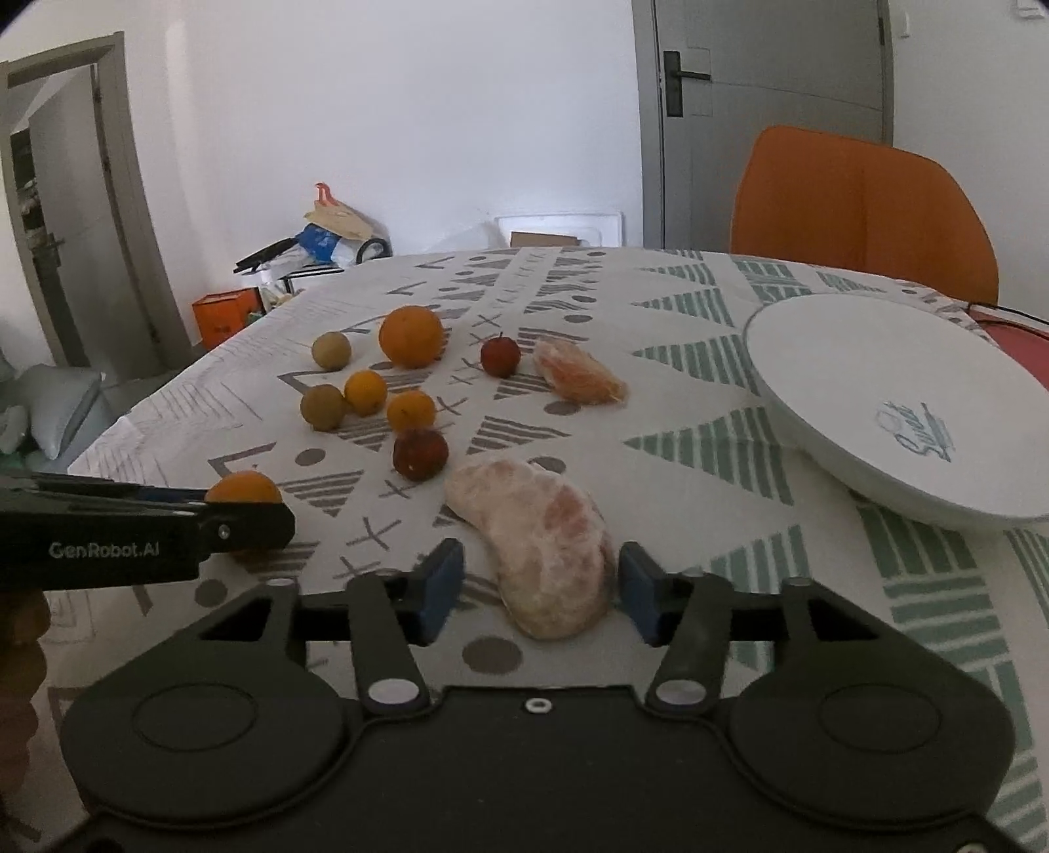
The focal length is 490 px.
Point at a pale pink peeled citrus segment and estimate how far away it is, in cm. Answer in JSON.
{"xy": [541, 558], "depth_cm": 14.7}
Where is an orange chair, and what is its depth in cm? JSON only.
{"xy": [859, 204], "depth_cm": 58.4}
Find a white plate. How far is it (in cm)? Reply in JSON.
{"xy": [872, 388], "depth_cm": 23.3}
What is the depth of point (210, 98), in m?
1.505
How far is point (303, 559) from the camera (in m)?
0.180
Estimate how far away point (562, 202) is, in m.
1.584
